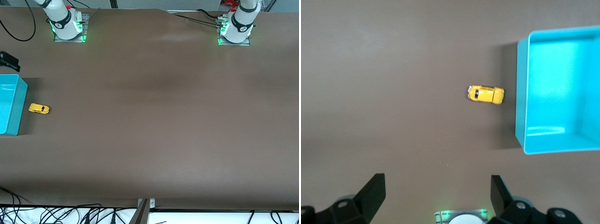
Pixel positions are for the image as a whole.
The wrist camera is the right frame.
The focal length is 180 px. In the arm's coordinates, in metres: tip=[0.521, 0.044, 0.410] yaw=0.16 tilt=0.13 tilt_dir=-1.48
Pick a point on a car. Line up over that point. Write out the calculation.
Car: at (486, 93)
Going straight down, the gripper lands at: (447, 99)
Gap right in the picture ≈ 0.114 m
Gap up in the picture ≈ 0.022 m
Picture right, in the arm's axes = (cos(yaw), sin(yaw)) = (cos(0.16), sin(0.16)) = (0.987, 0.159)
Picture up, in the arm's axes = (-sin(yaw), cos(yaw)) = (-0.159, 0.987)
Move = gap right × picture right + gap up × picture up = 0.114 × (0.987, 0.159) + 0.022 × (-0.159, 0.987) = (0.109, 0.040) m
New position = tip + move = (0.521, 0.044) + (0.109, 0.040) = (0.630, 0.084) m
Distance to move = √(0.109² + 0.040²) = 0.116 m
Lined up already (within 0.02 m)? 0.116 ≥ 0.02, so no
